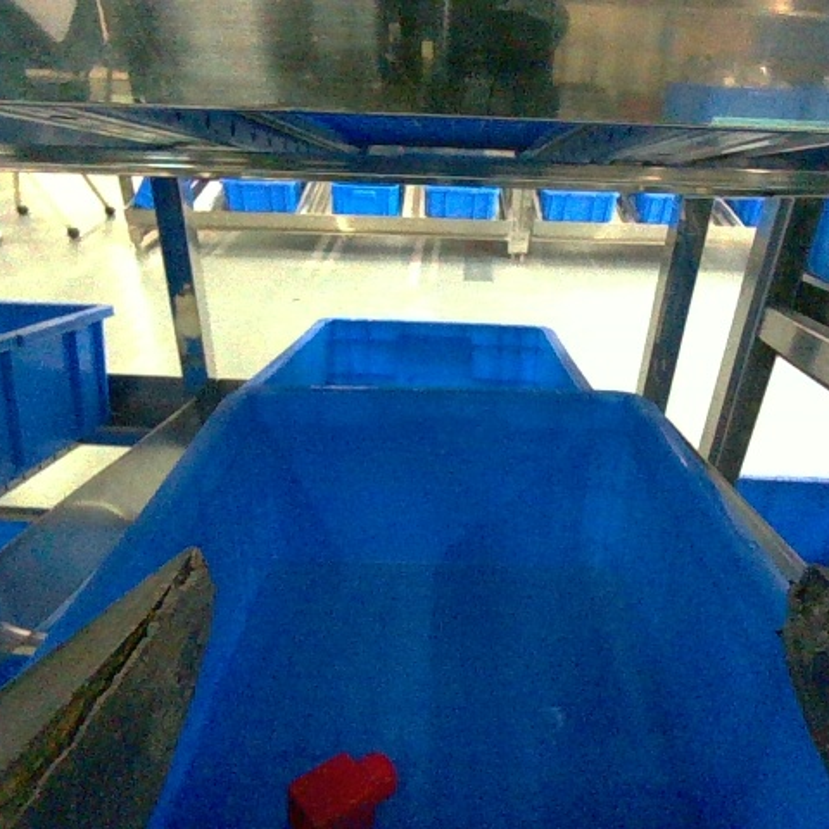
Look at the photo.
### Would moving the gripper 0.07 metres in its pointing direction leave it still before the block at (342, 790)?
Yep.

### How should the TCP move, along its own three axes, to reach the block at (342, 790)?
Shift 5.6 centimetres left, 28.6 centimetres down and 15.0 centimetres forward.

